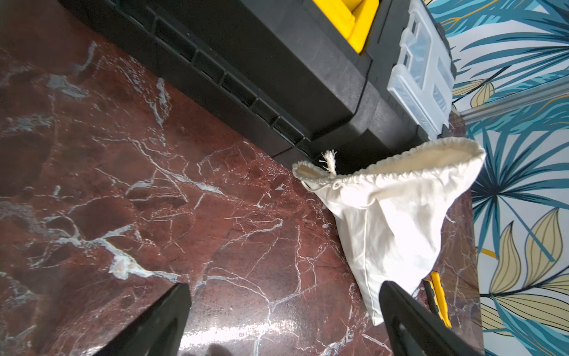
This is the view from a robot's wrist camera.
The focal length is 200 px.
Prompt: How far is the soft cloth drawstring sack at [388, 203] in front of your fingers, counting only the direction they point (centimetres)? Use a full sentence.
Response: Along the tool axis, the soft cloth drawstring sack at [388, 203] sits beyond the tool tip by 10.4cm.

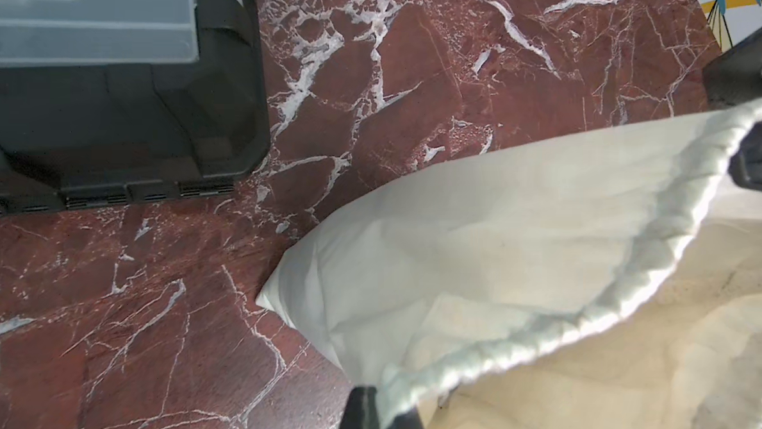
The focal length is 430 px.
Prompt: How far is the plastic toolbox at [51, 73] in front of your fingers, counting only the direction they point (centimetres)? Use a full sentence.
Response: Along the tool axis, the plastic toolbox at [51, 73] sits beyond the tool tip by 10.5cm.

